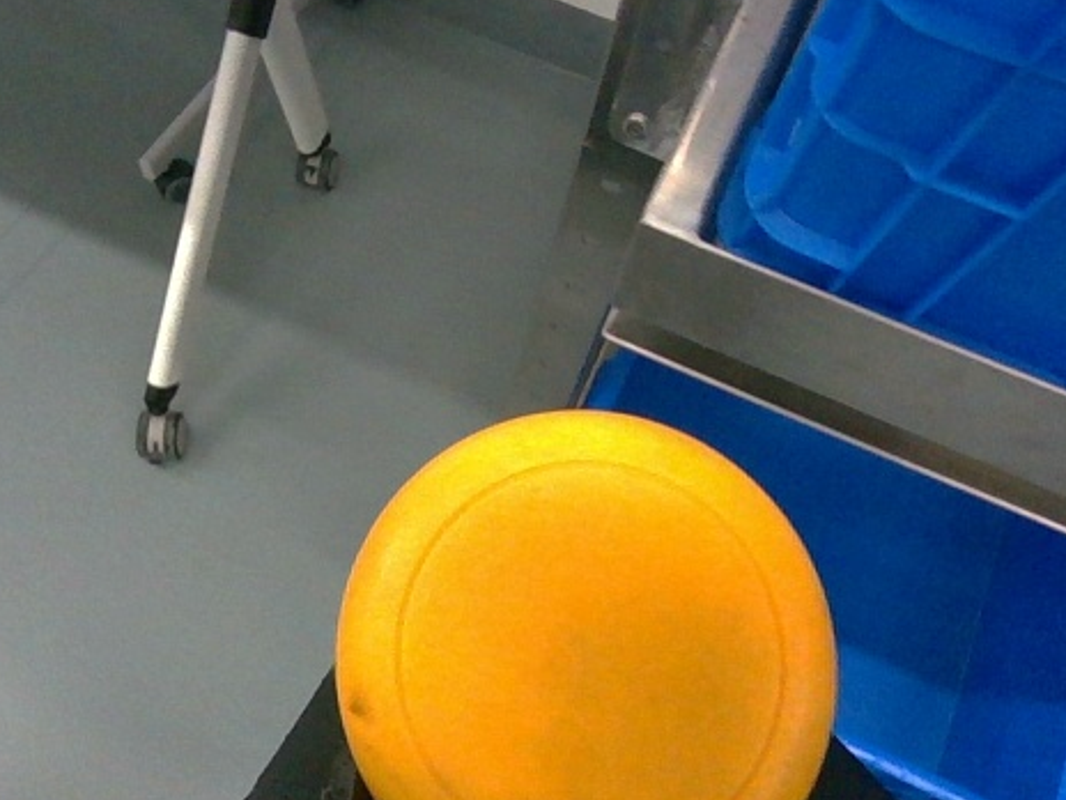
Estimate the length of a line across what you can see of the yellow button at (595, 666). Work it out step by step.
Real size ≈ 3.7 cm
Opposite edges: (338, 666), (835, 666)
Size in the image = 835 - 338 = 497 px
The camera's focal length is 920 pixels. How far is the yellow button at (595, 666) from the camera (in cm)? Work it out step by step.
Distance = focal length · real size / size in the image = 920 · 3.7 / 497 = 6.8 cm
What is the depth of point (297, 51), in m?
1.094
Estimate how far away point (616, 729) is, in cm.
6.6
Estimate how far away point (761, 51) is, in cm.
36.5
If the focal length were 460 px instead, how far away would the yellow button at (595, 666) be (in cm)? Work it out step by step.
Distance = focal length · real size / size in the image = 460 · 3.7 / 497 = 3.4 cm
